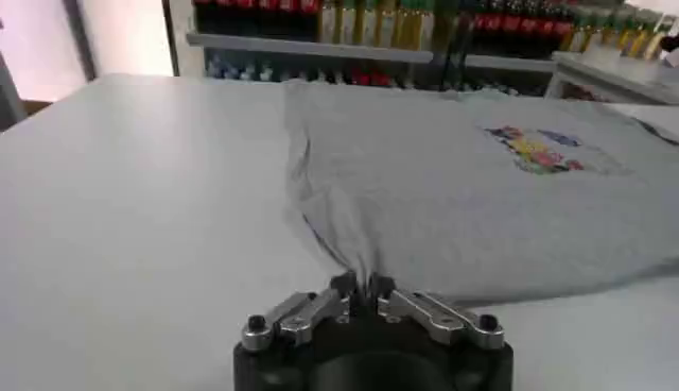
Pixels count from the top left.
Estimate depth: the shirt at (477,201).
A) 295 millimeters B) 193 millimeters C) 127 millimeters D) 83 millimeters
A) 295 millimeters
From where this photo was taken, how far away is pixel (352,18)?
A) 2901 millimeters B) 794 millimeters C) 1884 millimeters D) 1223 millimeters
D) 1223 millimeters
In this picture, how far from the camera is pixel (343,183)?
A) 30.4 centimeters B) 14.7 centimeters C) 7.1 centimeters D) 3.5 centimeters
A) 30.4 centimeters
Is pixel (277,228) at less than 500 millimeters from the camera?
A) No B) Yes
B) Yes
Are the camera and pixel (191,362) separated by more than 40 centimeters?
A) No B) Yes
A) No
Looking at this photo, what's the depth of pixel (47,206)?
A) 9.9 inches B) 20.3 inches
A) 9.9 inches
